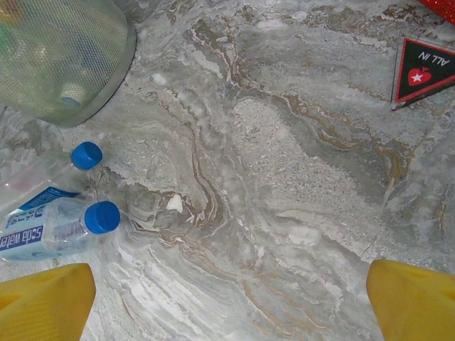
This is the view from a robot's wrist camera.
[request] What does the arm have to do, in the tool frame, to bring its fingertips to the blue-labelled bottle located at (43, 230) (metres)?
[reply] Left: 0.190 m; down: 0.103 m; forward: 0.160 m
